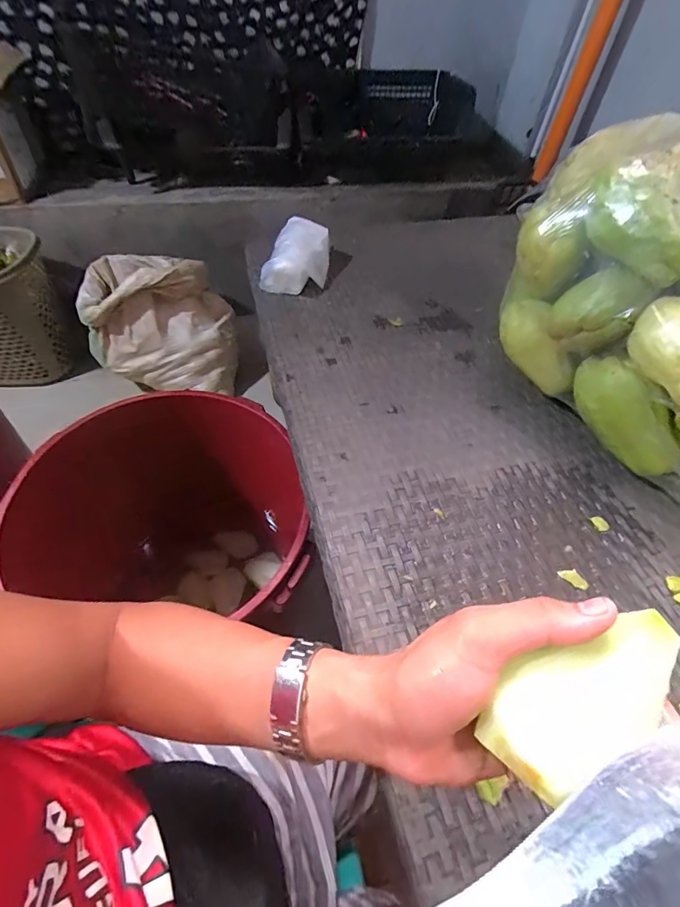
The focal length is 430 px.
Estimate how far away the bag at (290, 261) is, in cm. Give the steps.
Edges: (295, 215), (295, 296)
Actual size: about 12.5 cm
Size in the image = 296 - 215 = 81 px
Distance = focal length * actual size / size in the image = 430 * 12.5 / 81 = 66.4 cm
